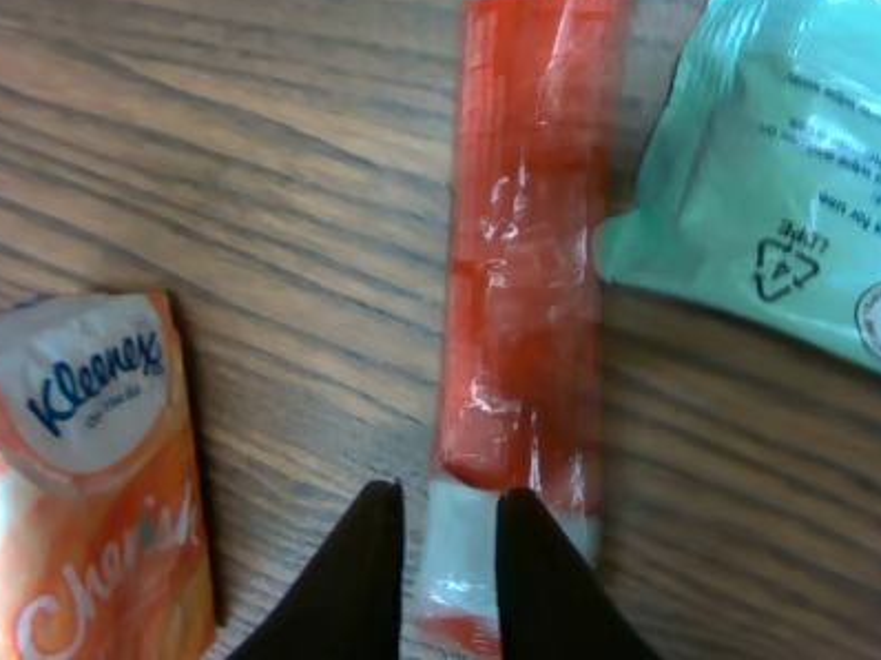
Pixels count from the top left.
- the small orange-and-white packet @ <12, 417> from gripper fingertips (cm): 6.6
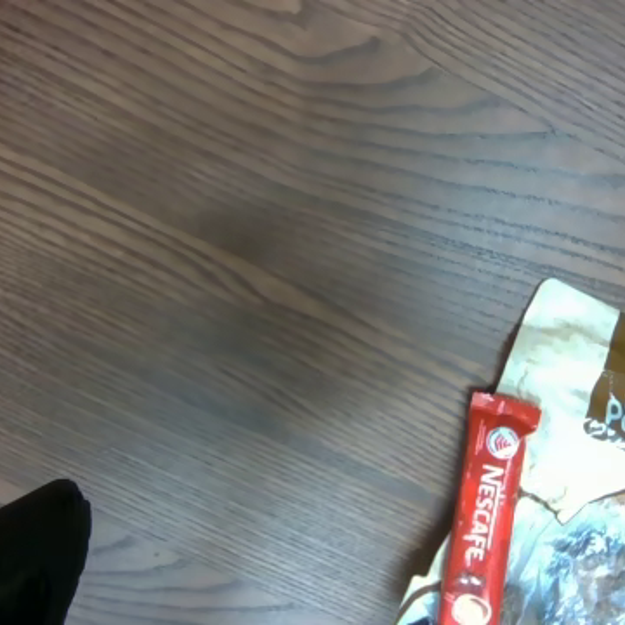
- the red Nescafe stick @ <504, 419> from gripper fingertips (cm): 19.2
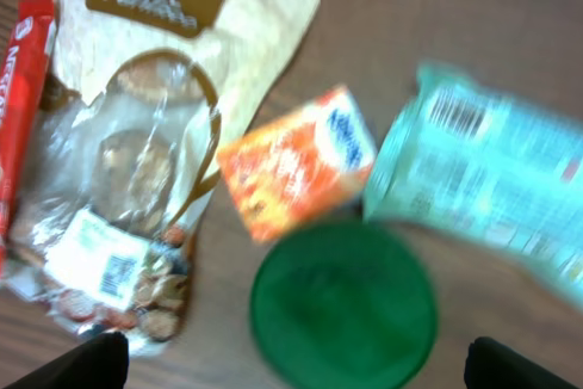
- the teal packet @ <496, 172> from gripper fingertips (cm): 13.7
